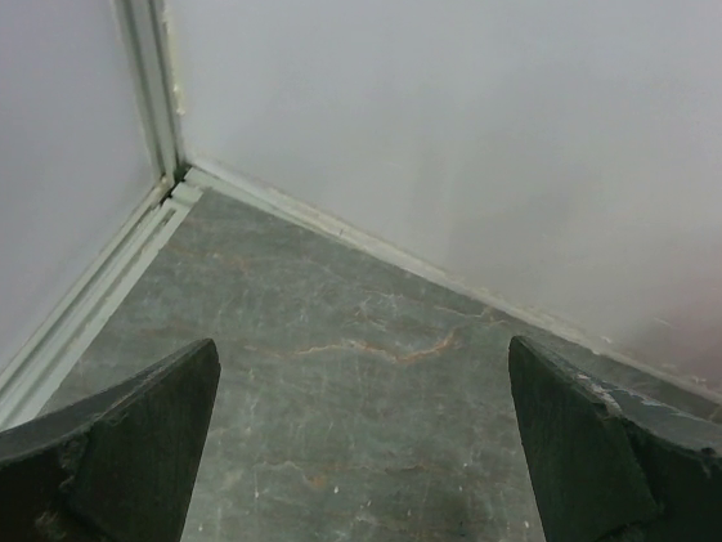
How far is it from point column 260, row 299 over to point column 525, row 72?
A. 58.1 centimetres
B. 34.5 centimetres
B. 34.5 centimetres
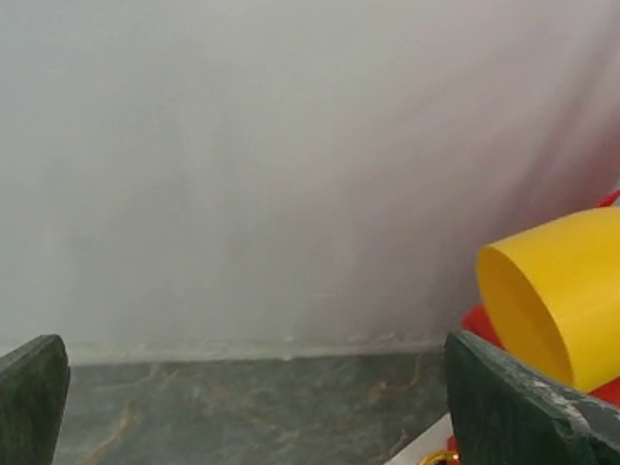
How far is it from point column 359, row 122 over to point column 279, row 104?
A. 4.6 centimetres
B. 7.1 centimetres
B. 7.1 centimetres
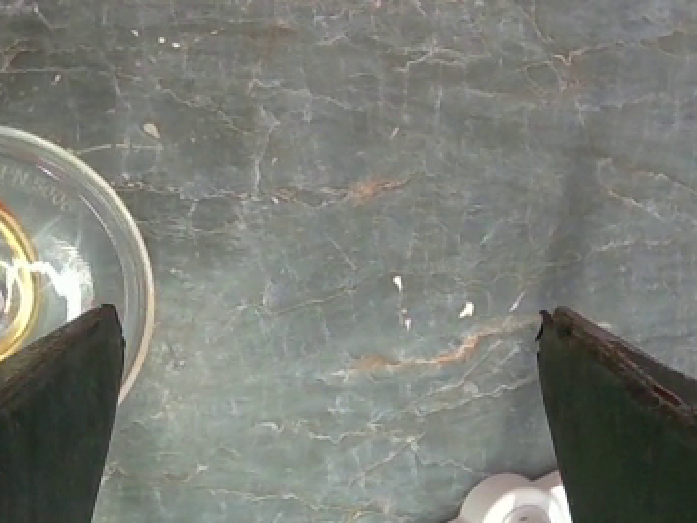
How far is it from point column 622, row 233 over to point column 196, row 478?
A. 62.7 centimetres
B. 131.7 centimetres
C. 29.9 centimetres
C. 29.9 centimetres
